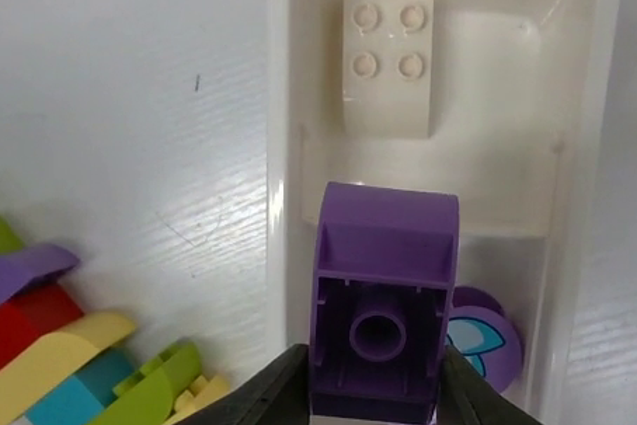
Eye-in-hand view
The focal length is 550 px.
Which would survive longer if the image were gradually cropped from the right: the blue brick @ (83, 396) or the purple brick @ (386, 241)? The blue brick.
After turning the image 90 degrees counterclockwise, is the blue brick @ (83, 396) below or above the purple brick @ (386, 241)? Below.
If someone said the purple brick @ (386, 241) is farther from the camera than the blue brick @ (83, 396), would they be wrong or right? Wrong.
First claim: the blue brick @ (83, 396) is nearer the camera than the purple brick @ (386, 241). Second claim: the purple brick @ (386, 241) is nearer the camera than the blue brick @ (83, 396). Which is false, the first claim or the second claim? The first claim.
